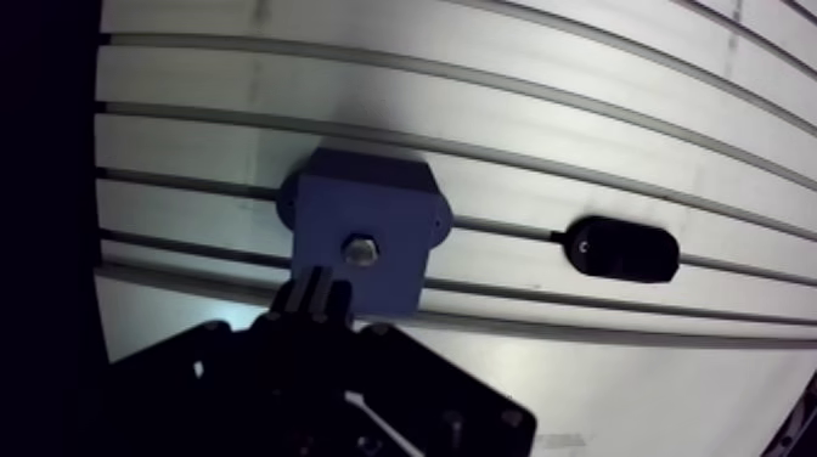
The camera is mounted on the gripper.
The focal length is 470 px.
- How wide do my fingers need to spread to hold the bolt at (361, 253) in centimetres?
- Roughly 1.8 cm.
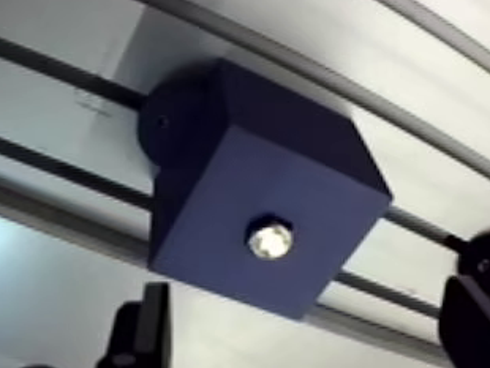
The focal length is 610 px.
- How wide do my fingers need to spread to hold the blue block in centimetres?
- Roughly 11.0 cm.
